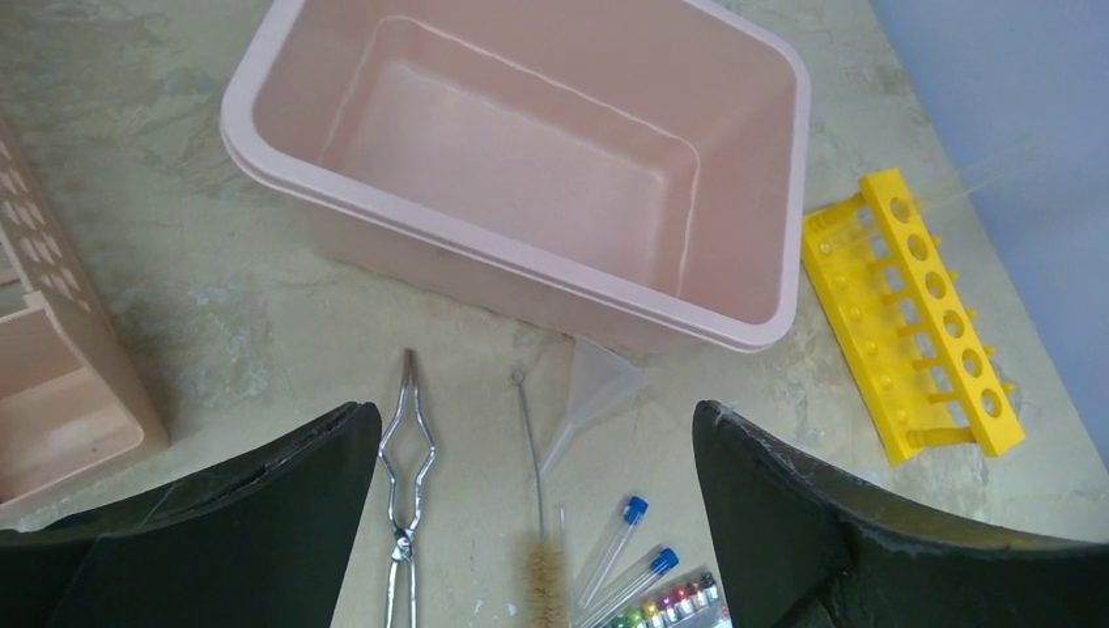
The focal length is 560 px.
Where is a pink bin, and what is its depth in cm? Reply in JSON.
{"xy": [523, 268], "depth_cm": 25.9}
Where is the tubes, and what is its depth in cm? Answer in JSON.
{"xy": [612, 547], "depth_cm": 38.1}
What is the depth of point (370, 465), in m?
0.142
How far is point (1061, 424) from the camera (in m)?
0.573
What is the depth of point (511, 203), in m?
0.421
